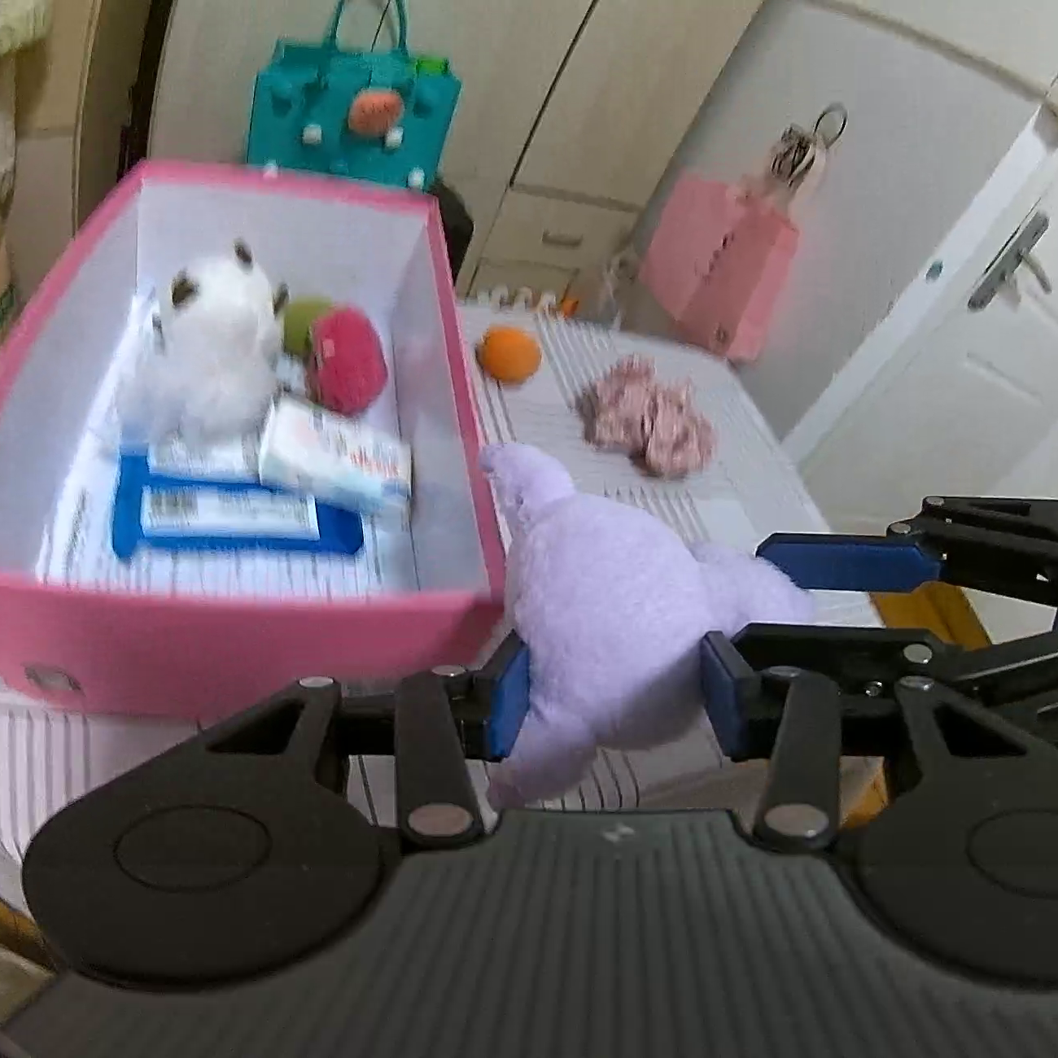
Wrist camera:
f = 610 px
The orange ball near (506,354) is approximately 1.8 inches in width.
The depth at the pink box near (171,652) is 5.9 inches.
From the lens, the purple plush toy is about 5.6 inches away.
Measured in 3D, the distance from the orange ball near (506,354) to the purple plush toy near (609,601) is 12.3 inches.
